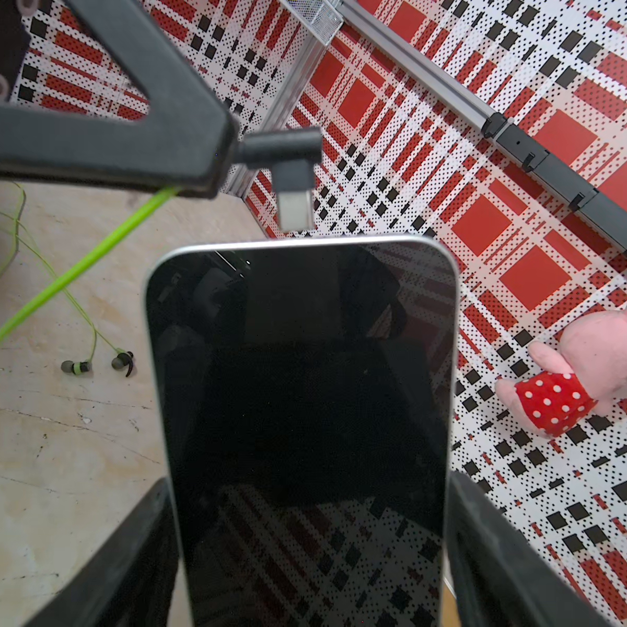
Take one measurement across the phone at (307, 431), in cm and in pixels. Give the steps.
True size ≈ 6.7 cm
Edge pixels: (163, 431), (448, 431)
Size in the image = 448 - 163 = 285 px
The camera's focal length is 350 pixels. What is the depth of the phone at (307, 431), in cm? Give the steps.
Depth = focal length · true size / size in the image = 350 · 6.7 / 285 = 8.2 cm
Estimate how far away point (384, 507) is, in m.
0.087
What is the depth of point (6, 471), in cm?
29.1
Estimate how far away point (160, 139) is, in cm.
7.0
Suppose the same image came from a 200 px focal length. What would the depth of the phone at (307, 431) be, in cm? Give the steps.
Depth = focal length · true size / size in the image = 200 · 6.7 / 285 = 4.7 cm
